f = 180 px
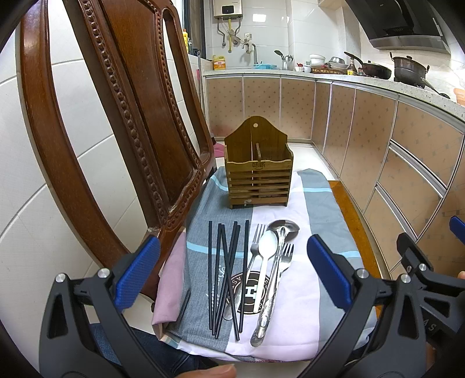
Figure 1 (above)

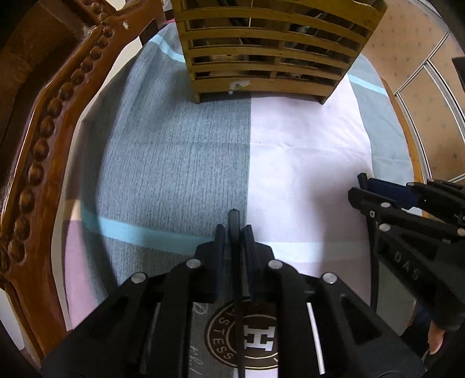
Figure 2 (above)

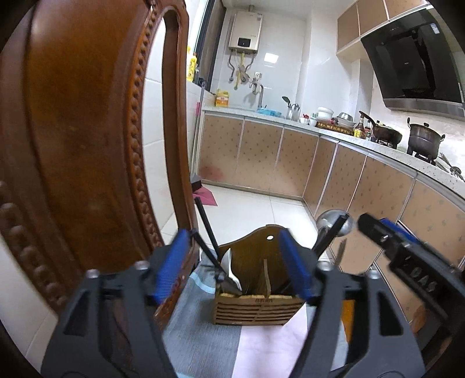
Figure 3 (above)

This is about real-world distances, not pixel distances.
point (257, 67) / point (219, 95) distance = 23.7 in.
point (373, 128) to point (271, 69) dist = 55.3 in.
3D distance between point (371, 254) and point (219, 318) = 33.0 in.
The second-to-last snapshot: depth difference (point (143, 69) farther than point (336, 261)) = 1.2 in.
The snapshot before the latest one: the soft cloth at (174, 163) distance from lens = 4.9 in.
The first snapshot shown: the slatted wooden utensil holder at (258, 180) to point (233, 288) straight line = 8.5 in.
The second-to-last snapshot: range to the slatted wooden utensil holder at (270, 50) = 3.8 in.
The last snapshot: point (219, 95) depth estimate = 78.2 in.
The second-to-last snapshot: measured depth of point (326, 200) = 4.9 in.
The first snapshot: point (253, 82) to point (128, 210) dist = 64.0 in.
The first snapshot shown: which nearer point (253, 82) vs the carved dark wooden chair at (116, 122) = The carved dark wooden chair at (116, 122).
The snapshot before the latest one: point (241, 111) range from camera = 5.4 in.
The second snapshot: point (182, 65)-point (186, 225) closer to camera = Point (186, 225).
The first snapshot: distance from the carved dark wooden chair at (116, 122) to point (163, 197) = 5.6 in.
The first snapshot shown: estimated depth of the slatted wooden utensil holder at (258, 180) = 14.4 in.
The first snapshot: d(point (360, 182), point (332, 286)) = 42.7 in.
